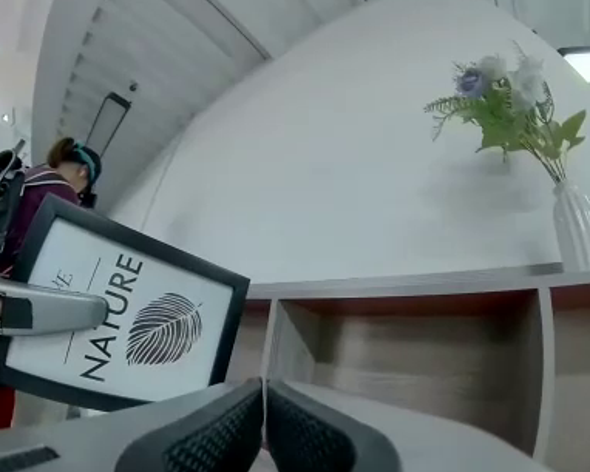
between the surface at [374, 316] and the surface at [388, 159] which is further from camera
the surface at [388, 159]
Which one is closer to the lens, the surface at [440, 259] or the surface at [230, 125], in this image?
the surface at [440, 259]
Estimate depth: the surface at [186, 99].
67.7 inches
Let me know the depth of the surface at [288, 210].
24.9 inches
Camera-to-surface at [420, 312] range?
12.6 inches
